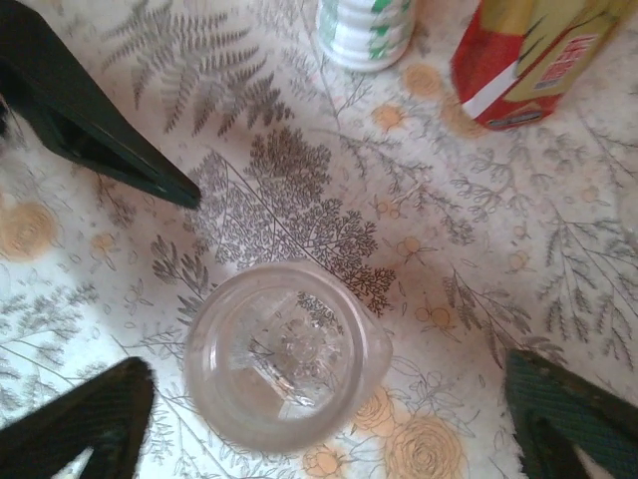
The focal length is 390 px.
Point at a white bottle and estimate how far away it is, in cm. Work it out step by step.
Position in the image: (364, 35)
Opposite edges: (317, 35), (410, 35)
Span in the image = 410 - 317 = 93 px
Physical span ≈ 6.2 cm
Distance from the camera = focal length × physical span / span in the image = 390 × 6.2 / 93 = 26.0 cm
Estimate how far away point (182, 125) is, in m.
0.267
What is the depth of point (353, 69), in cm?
26.9
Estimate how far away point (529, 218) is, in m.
0.250
